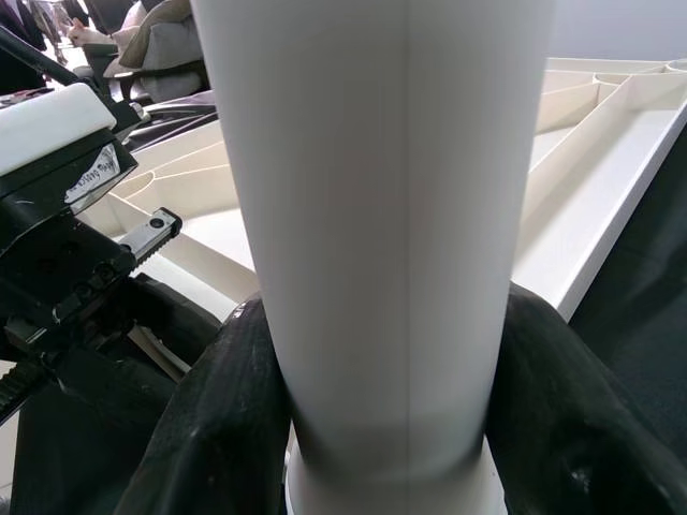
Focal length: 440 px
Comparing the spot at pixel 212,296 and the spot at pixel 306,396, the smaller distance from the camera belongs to the spot at pixel 306,396.
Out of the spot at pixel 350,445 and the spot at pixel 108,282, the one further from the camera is the spot at pixel 108,282.
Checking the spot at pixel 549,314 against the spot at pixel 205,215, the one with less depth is the spot at pixel 549,314.
